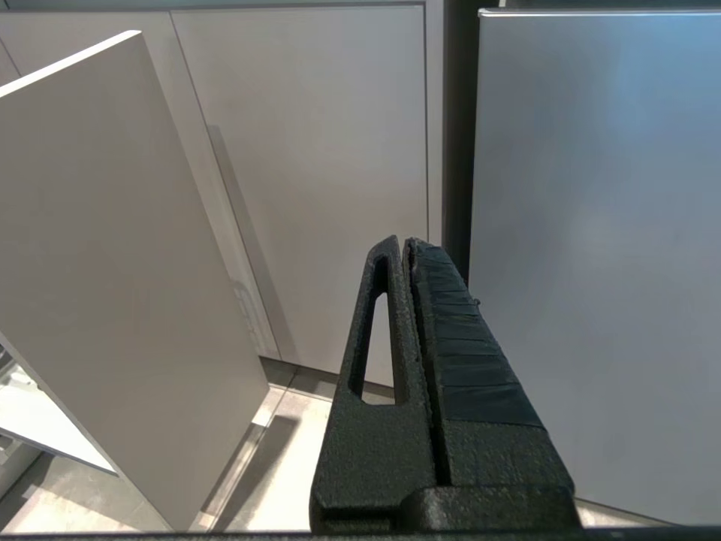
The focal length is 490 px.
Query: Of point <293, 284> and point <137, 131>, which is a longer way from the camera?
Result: point <293, 284>
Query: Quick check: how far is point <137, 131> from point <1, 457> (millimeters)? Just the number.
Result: 701
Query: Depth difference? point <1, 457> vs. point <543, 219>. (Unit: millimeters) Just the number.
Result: 393
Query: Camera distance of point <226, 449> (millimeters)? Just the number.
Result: 829
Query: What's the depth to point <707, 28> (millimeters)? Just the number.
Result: 328
